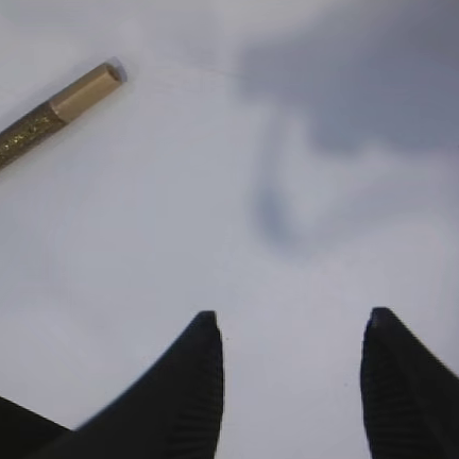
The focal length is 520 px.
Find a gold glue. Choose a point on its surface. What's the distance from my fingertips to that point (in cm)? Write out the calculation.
Where the fingertips would meet: at (289, 323), depth ≈ 12.1 cm
Gold glue: at (31, 128), depth ≈ 24.5 cm
Ahead = object depth - fingertip depth = 24.5 - 12.1 = 12.4 cm
Right of the fingertips ≈ -12.2 cm
Down from the fingertips ≈ -6.6 cm
Straight-line distance = √(ahead² + right² + down²) = √(12.4² + (-12.2)² + (-6.6)²) = 18.6 cm
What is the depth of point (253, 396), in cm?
26.7
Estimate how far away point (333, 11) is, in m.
0.229
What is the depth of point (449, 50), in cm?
22.5
